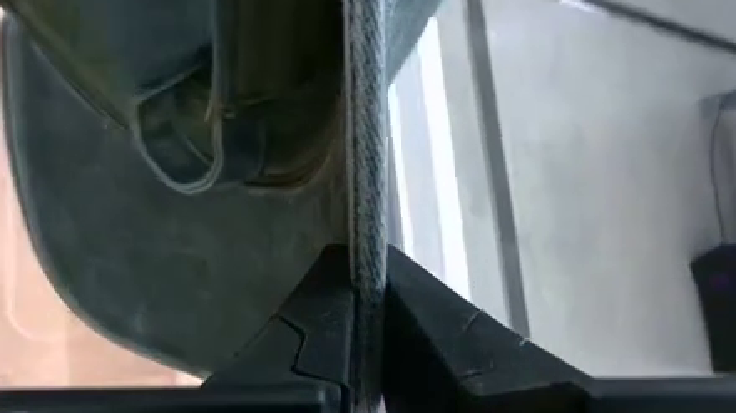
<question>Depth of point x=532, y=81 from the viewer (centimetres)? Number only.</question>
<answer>185.1</answer>
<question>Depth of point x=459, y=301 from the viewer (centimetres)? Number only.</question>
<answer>8.2</answer>
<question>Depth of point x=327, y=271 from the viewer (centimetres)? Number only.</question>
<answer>9.2</answer>
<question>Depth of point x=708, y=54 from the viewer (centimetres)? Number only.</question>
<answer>262.2</answer>
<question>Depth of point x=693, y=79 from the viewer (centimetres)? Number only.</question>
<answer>249.6</answer>
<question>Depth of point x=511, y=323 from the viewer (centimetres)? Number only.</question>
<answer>162.3</answer>
